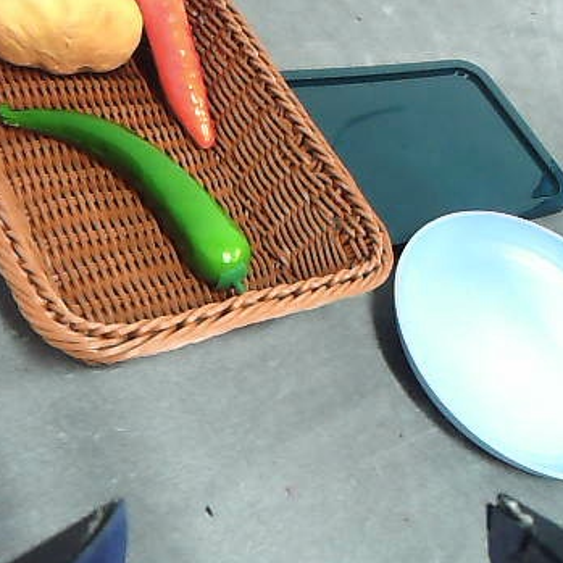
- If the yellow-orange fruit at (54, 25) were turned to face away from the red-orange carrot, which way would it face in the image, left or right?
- left
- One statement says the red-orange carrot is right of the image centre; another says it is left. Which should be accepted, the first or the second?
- the second
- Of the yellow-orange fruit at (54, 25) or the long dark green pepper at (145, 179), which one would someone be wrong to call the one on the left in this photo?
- the long dark green pepper
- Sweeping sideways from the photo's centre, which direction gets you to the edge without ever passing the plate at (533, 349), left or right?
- left
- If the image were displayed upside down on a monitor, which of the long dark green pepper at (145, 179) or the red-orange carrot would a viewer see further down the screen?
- the red-orange carrot
